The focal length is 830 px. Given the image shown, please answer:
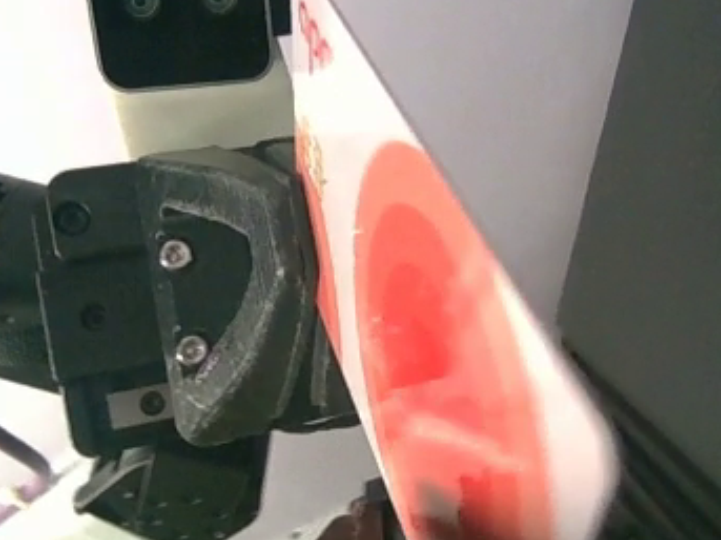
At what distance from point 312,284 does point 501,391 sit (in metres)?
0.066

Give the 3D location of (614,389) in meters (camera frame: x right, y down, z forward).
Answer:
(0.165, 0.078, 0.522)

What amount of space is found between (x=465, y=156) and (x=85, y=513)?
0.447 m

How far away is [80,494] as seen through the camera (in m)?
0.344

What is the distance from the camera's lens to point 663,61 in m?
0.540

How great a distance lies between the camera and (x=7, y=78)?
63.3 centimetres

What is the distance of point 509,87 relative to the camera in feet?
2.237

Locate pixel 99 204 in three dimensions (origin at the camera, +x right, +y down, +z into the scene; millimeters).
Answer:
(-59, -15, 193)

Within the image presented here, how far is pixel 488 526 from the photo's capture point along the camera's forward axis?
2.94 inches

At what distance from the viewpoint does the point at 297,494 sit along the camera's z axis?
74.3 cm

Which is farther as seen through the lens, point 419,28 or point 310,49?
point 419,28

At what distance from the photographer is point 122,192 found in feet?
0.637

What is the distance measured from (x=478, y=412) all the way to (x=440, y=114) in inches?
24.75

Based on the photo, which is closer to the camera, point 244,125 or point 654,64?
point 244,125

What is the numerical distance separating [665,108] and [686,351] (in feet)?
0.573

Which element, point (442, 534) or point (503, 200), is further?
point (503, 200)

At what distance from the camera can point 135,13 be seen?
0.197 meters

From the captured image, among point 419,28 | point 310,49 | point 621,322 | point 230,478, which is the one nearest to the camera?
point 310,49

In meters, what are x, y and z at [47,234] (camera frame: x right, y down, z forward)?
(-0.072, -0.008, 0.198)

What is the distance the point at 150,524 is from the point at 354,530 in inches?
10.57

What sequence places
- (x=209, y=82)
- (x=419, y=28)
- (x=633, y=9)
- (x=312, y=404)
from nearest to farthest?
(x=312, y=404) → (x=209, y=82) → (x=633, y=9) → (x=419, y=28)

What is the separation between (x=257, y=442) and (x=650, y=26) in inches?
17.18

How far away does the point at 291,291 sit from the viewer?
0.431ft
